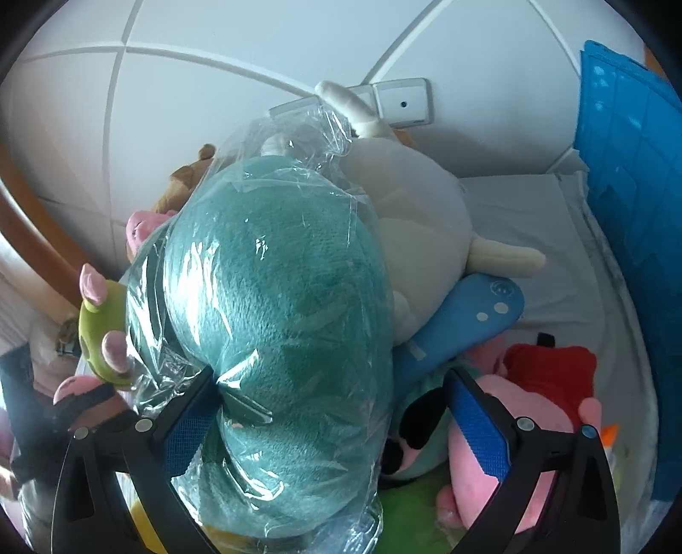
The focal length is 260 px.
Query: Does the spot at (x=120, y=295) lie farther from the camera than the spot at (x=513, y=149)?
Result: no
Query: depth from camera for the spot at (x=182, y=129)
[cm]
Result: about 33.4 centimeters
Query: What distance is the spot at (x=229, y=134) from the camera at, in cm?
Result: about 36.1 centimeters
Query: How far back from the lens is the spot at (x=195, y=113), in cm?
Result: about 31.7 centimeters
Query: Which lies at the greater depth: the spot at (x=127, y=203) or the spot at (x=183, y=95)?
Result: the spot at (x=127, y=203)
